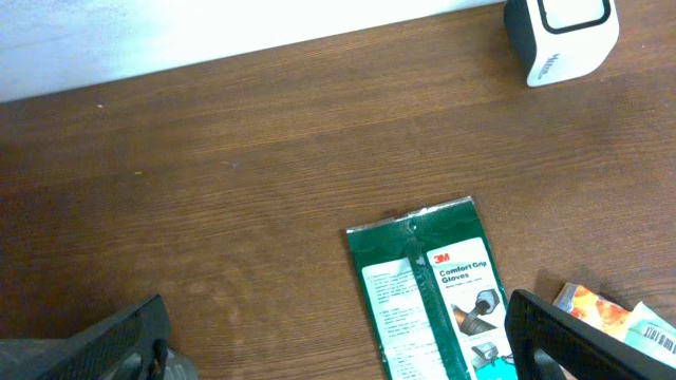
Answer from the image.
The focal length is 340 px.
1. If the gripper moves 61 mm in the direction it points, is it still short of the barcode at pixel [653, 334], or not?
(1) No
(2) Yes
2
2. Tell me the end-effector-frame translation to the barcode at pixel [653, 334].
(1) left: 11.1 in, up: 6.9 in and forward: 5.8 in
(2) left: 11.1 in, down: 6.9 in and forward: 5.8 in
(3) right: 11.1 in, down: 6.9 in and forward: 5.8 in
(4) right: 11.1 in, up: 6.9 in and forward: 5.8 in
3
